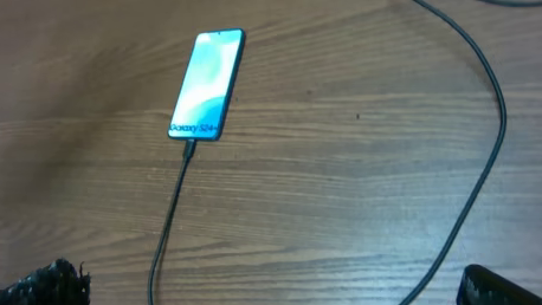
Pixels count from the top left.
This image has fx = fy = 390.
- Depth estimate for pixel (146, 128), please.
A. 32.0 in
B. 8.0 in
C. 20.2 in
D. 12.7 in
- C. 20.2 in
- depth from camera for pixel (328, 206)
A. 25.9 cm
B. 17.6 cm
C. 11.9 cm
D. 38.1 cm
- D. 38.1 cm
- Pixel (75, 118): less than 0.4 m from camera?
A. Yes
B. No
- B. No
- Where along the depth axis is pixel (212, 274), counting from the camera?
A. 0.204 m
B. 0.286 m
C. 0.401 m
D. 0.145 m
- C. 0.401 m
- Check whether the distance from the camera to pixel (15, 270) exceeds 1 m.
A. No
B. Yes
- A. No
